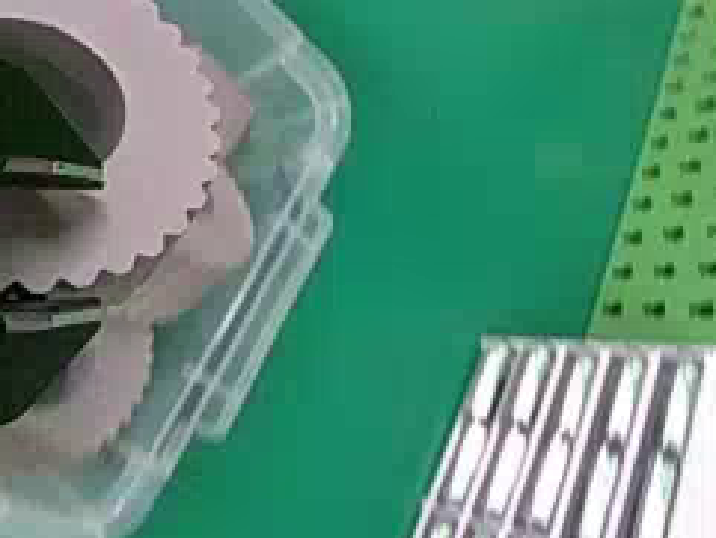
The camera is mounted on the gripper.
1. Quick one: the point at <340, 224> nearer the lens than the point at <280, 203>?
Nope.
2. Quick one: the point at <444, 435> nearer the lens than the point at <191, 462>?
Nope.
3. Quick one: the point at <545, 307> nearer the lens than the point at <402, 13>?
Nope.
4. I'd like the distance from the camera to the point at <417, 435>. Roughly is fine.
23 inches.
5. Estimate the distance that separates the point at <402, 13> and the point at <280, 203>. Roughly is fine.
13 inches.
